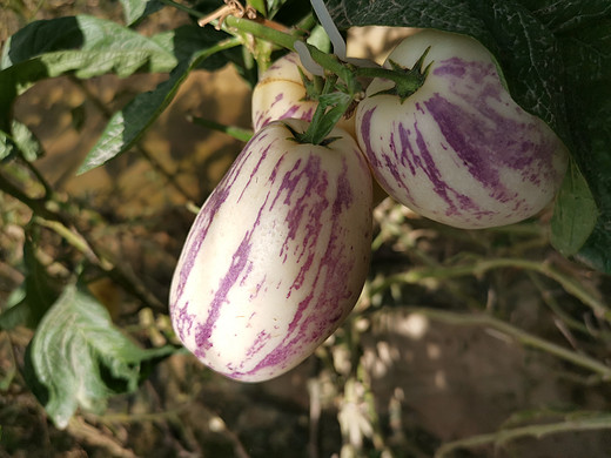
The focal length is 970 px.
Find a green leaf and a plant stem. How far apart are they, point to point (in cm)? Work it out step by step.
Green leaf: at (143, 112), depth ≈ 43.1 cm
Plant stem: at (223, 128), depth ≈ 51.2 cm
Offset in the image plane ≈ 2.9 cm
Depth offset = 51.2 − 43.1 = 8.1 cm
Straight-line distance = √(offset in the image plane² + depth offset²) = √(2.9² + 8.1²) = 8.6 cm
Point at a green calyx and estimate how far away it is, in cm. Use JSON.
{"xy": [401, 76], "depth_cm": 36.3}
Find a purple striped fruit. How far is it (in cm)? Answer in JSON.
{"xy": [275, 254], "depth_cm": 38.0}
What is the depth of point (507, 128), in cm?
36.0
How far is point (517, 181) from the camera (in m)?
0.369
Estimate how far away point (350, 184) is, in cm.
38.3
